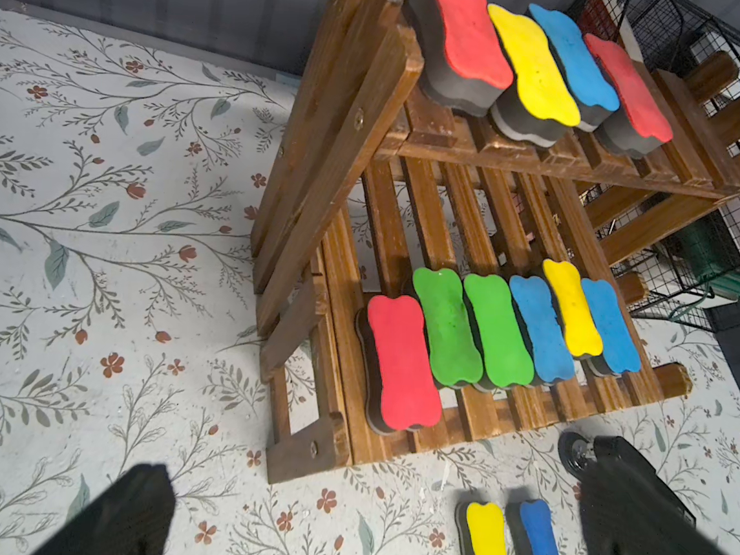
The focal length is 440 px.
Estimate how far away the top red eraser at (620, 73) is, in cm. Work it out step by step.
Physical size ≈ 6.6 cm
Edge pixels: (599, 37), (659, 141)
Size in the image = √((659 - 599)² + (141 - 37)²) = 120 px
Depth = focal length × physical size / size in the image = 440 × 6.6 / 120 = 24.2 cm
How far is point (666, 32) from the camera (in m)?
0.581
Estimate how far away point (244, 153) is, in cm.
46.8
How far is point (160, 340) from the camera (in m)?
0.354
